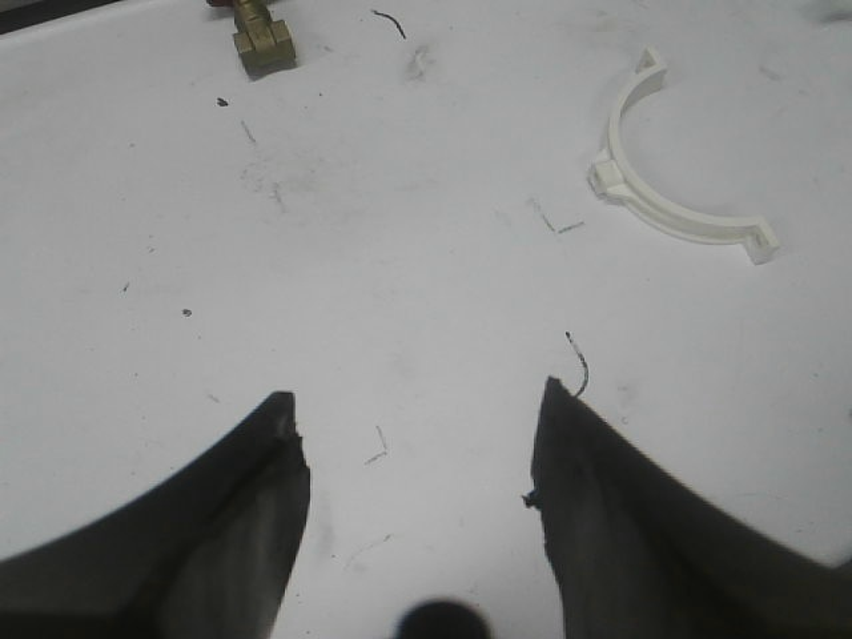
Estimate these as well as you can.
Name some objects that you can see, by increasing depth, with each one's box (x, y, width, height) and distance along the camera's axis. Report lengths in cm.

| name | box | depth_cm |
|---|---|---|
| white curved plastic part | [588, 48, 191, 216] | 37.3 |
| brass fitting | [233, 0, 63, 72] | 40.7 |

